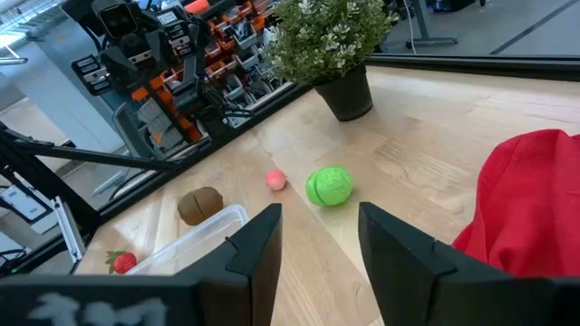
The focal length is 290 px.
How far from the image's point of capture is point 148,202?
649mm

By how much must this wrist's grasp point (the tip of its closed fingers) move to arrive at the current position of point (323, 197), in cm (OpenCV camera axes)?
(2.3, 1.7, 20.7)

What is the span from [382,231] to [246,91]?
2.296 meters

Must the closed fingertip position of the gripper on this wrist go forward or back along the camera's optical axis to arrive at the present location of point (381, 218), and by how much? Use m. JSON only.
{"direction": "back", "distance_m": 0.021}

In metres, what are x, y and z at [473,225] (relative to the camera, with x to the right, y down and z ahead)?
(0.136, 0.046, 0.218)

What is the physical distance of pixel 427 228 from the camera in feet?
0.823

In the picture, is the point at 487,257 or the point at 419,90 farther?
the point at 419,90

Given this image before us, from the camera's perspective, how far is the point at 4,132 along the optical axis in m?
0.553

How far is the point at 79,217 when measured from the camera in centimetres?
63.9

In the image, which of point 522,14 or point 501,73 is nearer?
point 501,73

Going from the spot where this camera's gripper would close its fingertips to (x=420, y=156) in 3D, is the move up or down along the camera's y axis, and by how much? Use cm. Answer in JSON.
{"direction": "up", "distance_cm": 2.8}

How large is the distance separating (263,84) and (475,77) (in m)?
1.993

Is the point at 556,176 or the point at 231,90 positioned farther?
the point at 231,90

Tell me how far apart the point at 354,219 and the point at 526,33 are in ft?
9.882

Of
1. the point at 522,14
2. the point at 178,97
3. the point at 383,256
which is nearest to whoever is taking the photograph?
the point at 383,256

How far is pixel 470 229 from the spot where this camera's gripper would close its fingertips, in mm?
167

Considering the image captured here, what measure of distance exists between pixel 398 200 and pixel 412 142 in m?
0.099

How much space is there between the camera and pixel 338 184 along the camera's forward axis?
0.311 meters

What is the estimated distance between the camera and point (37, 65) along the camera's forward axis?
12.271 feet

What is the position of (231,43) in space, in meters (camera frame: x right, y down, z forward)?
(-0.429, -0.867, 2.098)

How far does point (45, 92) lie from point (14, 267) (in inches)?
166.54

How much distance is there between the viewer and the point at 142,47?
466mm

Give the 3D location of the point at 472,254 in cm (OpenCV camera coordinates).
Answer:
(12.7, 6.3, 20.4)

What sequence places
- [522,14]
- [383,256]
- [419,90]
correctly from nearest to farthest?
[383,256]
[419,90]
[522,14]

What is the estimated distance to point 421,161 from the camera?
1.057 feet

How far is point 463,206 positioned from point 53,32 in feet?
16.816

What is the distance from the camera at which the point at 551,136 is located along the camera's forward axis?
0.238 meters
